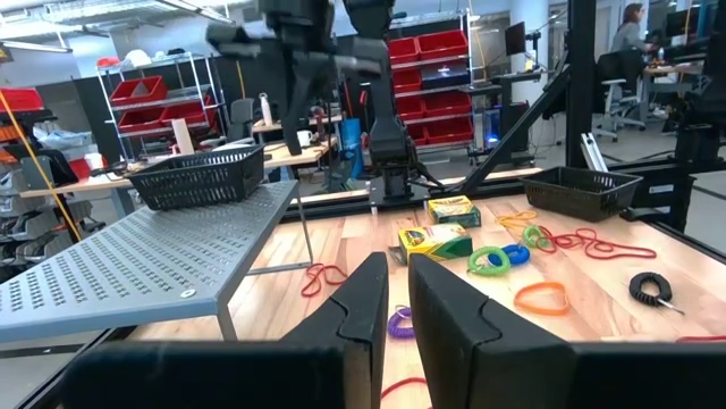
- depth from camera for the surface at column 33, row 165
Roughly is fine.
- 208 centimeters from the camera.
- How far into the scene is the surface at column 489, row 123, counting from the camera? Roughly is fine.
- About 373 centimeters from the camera.
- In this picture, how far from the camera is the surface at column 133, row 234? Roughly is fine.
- 39 centimeters or so.
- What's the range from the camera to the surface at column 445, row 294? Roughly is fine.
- Roughly 8 centimeters.
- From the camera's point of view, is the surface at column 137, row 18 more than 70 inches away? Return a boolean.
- true
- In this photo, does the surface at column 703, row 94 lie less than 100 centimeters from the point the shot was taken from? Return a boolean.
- true
